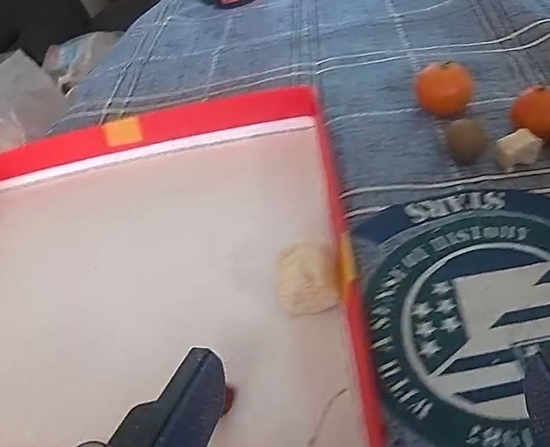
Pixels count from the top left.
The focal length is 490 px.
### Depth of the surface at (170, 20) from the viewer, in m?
about 0.482 m

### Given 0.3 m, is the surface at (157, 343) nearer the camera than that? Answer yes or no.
yes

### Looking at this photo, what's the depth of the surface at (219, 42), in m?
about 0.424 m

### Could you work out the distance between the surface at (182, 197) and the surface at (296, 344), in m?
about 0.116 m

